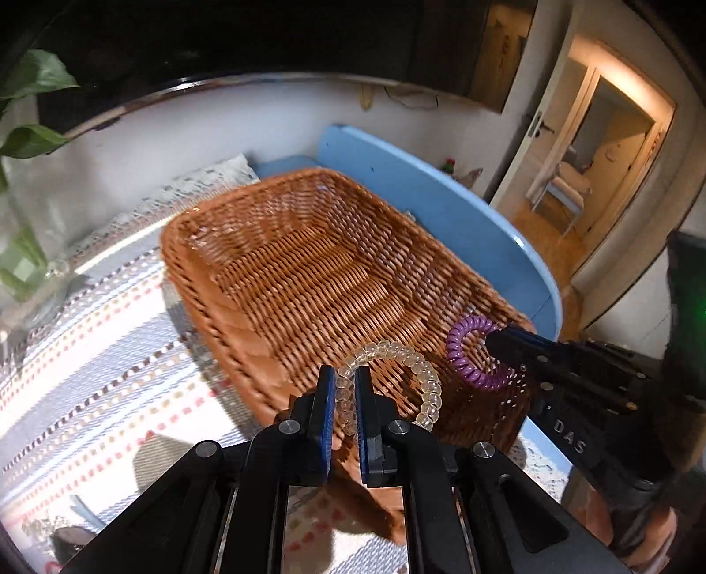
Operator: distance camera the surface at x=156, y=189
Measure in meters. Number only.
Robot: 0.274
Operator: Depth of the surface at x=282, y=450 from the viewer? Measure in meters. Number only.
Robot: 0.067
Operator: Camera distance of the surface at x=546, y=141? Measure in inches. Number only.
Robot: 42.3
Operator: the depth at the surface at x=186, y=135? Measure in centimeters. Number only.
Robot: 25.6
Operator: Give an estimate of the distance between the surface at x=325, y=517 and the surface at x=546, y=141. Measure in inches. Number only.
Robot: 73.5
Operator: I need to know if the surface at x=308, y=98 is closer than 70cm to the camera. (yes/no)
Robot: Yes.
